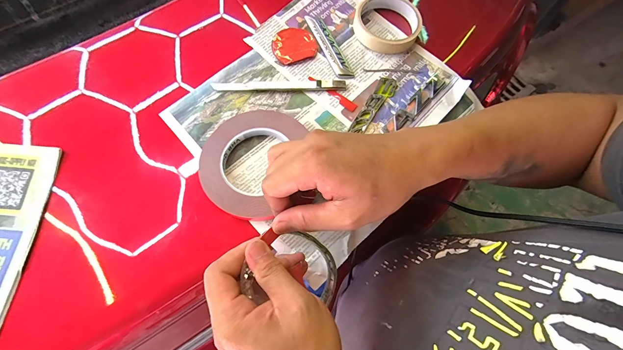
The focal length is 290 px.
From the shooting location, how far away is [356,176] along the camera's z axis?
0.212 meters

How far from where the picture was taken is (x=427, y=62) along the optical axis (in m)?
0.378

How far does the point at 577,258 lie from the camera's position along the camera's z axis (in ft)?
0.663

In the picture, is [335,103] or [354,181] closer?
[354,181]

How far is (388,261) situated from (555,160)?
204 millimetres

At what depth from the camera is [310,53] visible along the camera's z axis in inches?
14.72

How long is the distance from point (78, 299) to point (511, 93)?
85.99 inches

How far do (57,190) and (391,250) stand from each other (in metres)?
0.404

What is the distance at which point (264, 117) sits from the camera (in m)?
0.328

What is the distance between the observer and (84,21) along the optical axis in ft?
1.232

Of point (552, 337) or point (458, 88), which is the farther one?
point (458, 88)

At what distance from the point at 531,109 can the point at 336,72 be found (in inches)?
8.38

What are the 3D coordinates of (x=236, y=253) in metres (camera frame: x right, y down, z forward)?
(-0.061, 0.064, 0.232)

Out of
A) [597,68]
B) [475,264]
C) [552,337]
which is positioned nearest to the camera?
[552,337]

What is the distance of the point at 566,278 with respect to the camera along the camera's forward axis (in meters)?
0.193

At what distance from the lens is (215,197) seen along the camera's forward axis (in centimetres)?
29.5

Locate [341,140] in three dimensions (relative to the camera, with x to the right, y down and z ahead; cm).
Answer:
(2.4, -2.7, 22.3)

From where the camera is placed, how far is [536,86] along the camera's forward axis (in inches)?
73.50

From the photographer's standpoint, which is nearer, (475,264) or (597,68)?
(475,264)

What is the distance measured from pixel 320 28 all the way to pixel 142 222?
1.056 ft

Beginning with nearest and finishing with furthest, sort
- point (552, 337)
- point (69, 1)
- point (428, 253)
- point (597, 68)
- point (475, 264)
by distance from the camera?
point (552, 337) < point (475, 264) < point (428, 253) < point (69, 1) < point (597, 68)

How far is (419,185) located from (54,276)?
35.7cm

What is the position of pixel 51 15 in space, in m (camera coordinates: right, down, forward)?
(-0.333, -0.204, 0.366)
